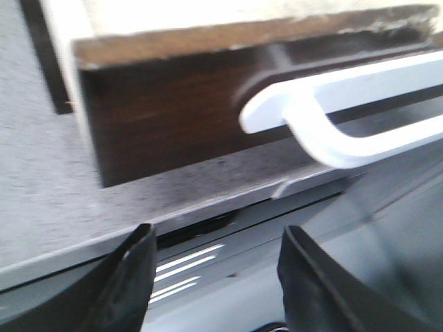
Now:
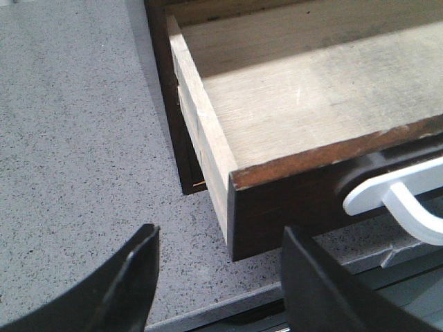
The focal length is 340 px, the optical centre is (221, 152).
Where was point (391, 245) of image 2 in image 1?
[283, 177]
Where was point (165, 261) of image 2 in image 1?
[28, 192]
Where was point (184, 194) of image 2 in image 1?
[56, 113]
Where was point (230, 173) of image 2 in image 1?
[74, 45]
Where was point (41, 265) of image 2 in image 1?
out of view
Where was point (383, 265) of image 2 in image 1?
[275, 196]
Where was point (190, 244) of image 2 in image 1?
[65, 173]
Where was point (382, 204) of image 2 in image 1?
[285, 122]
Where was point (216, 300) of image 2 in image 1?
[94, 235]
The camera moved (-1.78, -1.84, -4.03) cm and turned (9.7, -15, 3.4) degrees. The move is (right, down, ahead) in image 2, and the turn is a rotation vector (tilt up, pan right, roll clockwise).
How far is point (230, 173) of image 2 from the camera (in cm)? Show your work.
Match in image 1: (74, 45)
Lens distortion: small
Corrected for the turn = (74, 45) rotated by (-9.7, 15, -3.4) degrees = (170, 117)
Disparity in x = 170 - 230 = -60 px
Pixels from centre = 170 - 221 = -51 px
Depth = (focal length * move right - pixels from centre * move ahead) / disparity = (340 * (-1.78) - (-51) * (-4.03)) / (-60) = (-605.2 - 205.53) / (-60) = -810.73 / (-60) = 13.5 cm
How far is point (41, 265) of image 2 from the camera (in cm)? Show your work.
Match in image 1: out of view, so can't triangulate
Depth by eye: about 31.1 cm
